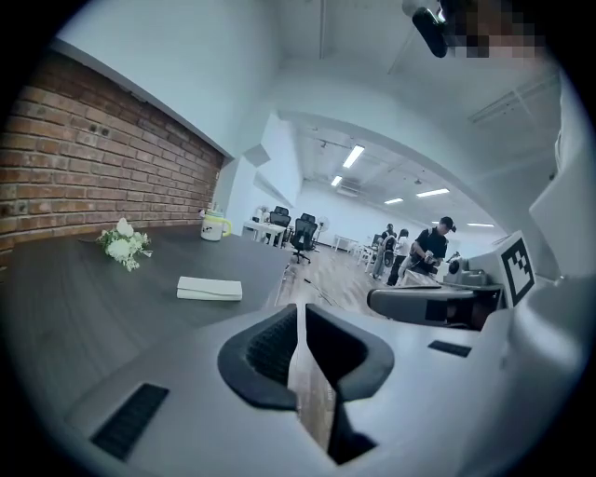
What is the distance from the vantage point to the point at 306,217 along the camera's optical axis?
3058mm

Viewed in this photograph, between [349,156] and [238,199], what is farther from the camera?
[349,156]

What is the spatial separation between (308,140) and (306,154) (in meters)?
0.82

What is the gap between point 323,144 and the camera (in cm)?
306.3

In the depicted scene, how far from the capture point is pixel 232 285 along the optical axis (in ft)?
1.14

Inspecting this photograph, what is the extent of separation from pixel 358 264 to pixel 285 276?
3.46 m

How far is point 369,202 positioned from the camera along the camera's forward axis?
15.323ft

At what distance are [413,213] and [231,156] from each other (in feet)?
19.66

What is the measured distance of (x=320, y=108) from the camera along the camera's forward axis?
1.18 metres

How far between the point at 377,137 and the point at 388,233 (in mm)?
2917

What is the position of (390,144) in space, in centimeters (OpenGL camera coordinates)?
(105.0, 106.7, -127.4)

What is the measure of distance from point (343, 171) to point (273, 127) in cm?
383.3

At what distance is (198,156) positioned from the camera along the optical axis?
0.91 meters

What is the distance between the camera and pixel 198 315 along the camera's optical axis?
0.24 m

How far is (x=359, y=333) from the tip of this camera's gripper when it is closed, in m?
0.06

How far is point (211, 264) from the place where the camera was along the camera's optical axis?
0.48m

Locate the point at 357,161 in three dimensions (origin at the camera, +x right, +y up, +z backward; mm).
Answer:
(1719, 2256, -3704)

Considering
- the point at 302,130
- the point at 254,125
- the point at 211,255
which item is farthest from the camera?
the point at 302,130

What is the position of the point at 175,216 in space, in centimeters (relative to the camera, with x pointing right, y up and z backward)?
(-95.3, 16.3, -87.7)

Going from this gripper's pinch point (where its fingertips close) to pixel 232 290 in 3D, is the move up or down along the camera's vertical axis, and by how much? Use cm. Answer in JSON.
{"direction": "down", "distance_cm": 8.4}

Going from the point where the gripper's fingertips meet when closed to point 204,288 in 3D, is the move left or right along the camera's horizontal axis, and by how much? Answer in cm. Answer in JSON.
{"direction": "left", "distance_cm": 24.1}

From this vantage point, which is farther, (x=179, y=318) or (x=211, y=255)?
(x=211, y=255)

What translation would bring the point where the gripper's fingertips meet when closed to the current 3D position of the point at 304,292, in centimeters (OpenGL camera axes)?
(8.0, -75.5, -189.4)

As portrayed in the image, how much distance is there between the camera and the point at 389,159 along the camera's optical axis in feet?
9.95

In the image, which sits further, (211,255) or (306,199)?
(306,199)

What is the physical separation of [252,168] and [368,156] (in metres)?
3.28

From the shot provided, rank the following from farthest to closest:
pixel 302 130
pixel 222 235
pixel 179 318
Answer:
1. pixel 302 130
2. pixel 222 235
3. pixel 179 318
